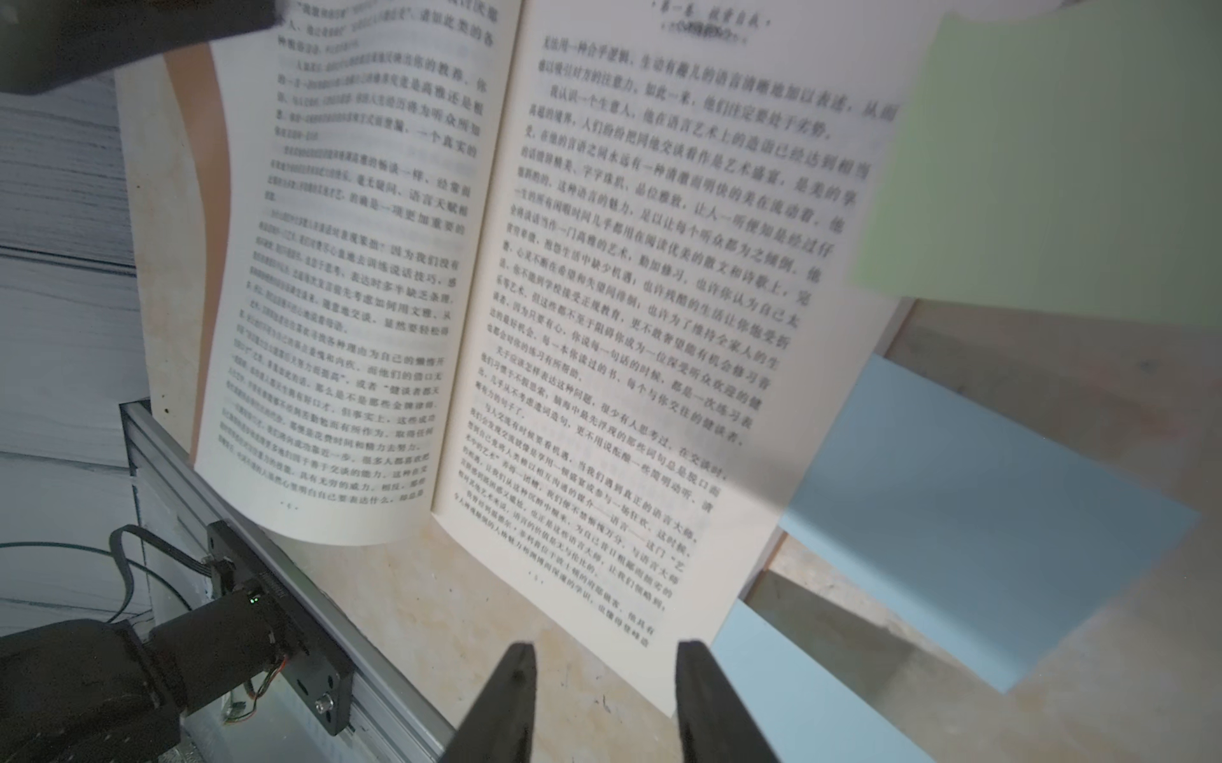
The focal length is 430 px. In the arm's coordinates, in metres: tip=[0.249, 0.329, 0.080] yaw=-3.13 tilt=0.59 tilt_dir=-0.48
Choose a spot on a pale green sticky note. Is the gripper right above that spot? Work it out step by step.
Pale green sticky note: pixel (1058, 151)
Where the gripper would land: (706, 535)
Error right in the picture ~ 0.068 m
Error up in the picture ~ 0.098 m
Picture right, in the arm's axes = (cos(yaw), sin(yaw)) = (cos(-3.13), sin(-3.13)) = (-1.000, -0.012)
Picture up, in the arm's axes = (-sin(yaw), cos(yaw)) = (0.012, -1.000)
Move = error right * picture right + error up * picture up = 0.068 * (-1.000, -0.012) + 0.098 * (0.012, -1.000) = (-0.067, -0.099) m
New position = tip + move = (0.249, 0.329) + (-0.067, -0.099) = (0.182, 0.230) m
Distance to move = sqrt((-0.067)**2 + (-0.099)**2) = 0.120 m
Lined up (within 0.02 m)? 0.120 >= 0.02, so no
